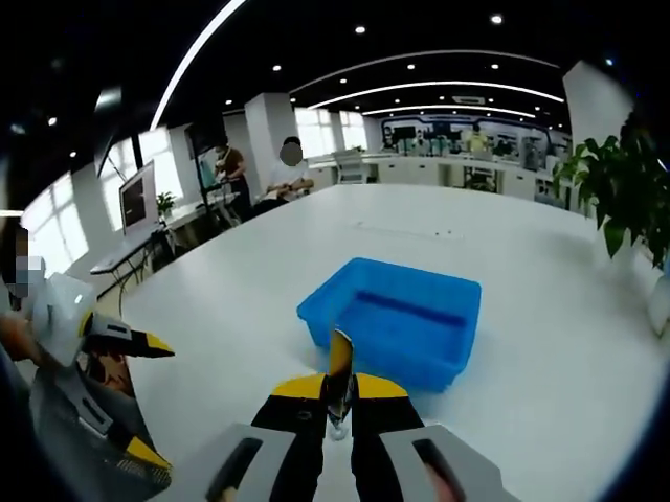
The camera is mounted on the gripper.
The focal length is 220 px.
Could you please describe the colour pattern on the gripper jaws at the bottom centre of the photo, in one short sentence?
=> The jaws are black with yellow sections.
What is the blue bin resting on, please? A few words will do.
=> On the white table
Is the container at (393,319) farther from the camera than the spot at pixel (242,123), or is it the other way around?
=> spot at pixel (242,123)
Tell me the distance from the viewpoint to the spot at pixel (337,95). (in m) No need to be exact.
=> 3.9
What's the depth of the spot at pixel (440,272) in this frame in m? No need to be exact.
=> 0.3
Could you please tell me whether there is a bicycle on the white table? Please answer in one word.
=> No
